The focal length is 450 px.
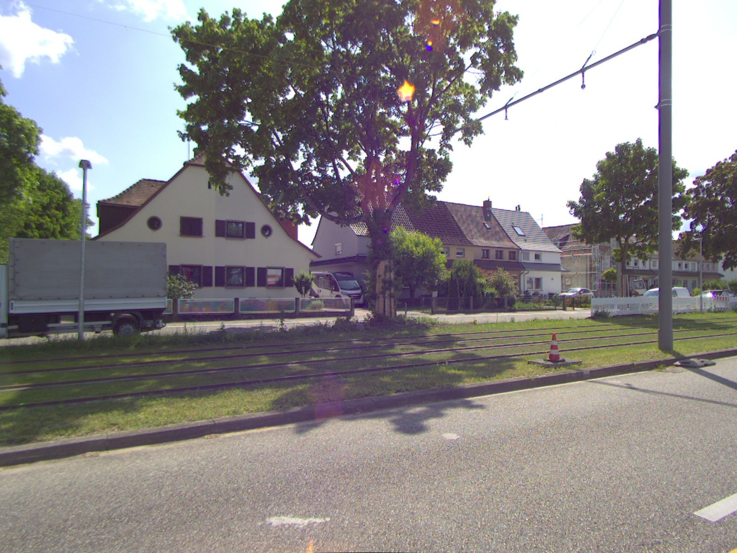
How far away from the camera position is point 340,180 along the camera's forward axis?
19571mm

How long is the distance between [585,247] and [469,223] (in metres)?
16.7

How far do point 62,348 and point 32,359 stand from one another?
1231 millimetres

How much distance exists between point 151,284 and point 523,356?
10514 millimetres

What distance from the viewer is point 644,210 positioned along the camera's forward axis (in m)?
24.4

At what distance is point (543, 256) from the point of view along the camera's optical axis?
4934cm

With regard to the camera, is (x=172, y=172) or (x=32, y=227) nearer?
(x=172, y=172)

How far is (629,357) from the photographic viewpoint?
29.6ft

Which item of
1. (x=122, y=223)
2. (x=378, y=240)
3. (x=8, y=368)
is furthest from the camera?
(x=122, y=223)

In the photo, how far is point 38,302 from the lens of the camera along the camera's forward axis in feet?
39.5

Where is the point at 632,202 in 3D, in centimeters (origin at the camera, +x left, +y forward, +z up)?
(-1604, 2748, 428)

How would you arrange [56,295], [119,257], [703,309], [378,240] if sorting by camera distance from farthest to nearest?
1. [703,309]
2. [378,240]
3. [119,257]
4. [56,295]

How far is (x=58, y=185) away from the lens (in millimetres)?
38990

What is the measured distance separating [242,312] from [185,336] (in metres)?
10.6

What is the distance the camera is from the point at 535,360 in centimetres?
848

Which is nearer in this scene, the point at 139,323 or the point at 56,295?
the point at 56,295

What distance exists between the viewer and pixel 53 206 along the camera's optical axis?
39.0 metres

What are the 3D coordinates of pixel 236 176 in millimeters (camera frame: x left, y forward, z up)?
(8311, 28549, 6030)

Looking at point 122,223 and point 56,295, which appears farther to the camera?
point 122,223

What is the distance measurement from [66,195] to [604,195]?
4210 cm

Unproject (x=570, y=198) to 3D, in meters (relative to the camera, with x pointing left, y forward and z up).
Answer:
(-12.30, 27.56, 4.54)

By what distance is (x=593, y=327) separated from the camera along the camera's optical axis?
1681 centimetres

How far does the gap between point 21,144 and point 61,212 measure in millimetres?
32228
